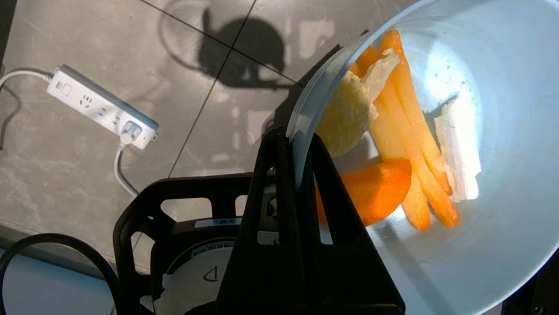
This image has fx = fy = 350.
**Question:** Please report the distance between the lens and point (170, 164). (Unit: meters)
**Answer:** 0.753m

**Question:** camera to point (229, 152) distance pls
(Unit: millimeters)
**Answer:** 756mm

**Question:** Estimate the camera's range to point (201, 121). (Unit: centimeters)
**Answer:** 71.6cm

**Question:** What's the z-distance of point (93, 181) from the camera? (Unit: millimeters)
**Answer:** 750mm

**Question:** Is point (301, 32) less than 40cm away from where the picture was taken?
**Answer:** no

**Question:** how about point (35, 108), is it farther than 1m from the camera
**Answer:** no

